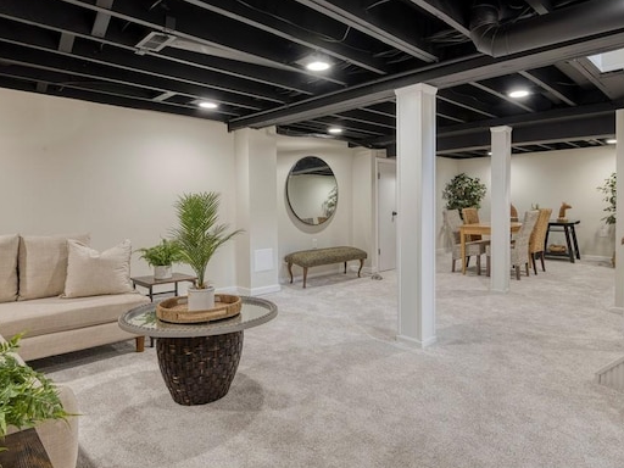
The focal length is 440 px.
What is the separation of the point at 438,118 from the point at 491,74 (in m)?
2.83

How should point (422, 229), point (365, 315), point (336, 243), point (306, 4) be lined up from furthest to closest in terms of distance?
point (336, 243)
point (365, 315)
point (422, 229)
point (306, 4)

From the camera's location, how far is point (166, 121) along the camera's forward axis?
5.05 m

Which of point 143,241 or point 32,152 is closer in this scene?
point 32,152

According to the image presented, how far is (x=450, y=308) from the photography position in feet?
16.2

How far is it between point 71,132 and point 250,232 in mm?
2327

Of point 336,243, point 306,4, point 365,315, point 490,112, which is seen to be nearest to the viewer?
point 306,4

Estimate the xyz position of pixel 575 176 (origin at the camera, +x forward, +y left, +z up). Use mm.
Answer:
(9045, -5240, 1147)

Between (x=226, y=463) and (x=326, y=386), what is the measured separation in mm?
985

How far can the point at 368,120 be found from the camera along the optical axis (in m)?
5.79

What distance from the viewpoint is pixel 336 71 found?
3890 mm

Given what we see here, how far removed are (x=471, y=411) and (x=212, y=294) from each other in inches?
63.0

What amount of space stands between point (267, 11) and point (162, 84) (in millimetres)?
1767

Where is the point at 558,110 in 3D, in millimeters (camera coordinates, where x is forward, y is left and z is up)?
(5422, -2934, 1472)

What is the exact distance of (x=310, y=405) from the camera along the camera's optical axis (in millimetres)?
2551

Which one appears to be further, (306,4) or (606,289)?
(606,289)

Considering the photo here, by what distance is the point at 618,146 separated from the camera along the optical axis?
15.7ft

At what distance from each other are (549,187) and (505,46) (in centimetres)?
769

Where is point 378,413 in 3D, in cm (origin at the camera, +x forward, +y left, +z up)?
(245, -37, -101)

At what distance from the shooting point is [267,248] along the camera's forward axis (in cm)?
587

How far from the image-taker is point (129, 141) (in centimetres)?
475

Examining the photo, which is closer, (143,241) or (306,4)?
(306,4)

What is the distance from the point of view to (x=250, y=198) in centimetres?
561
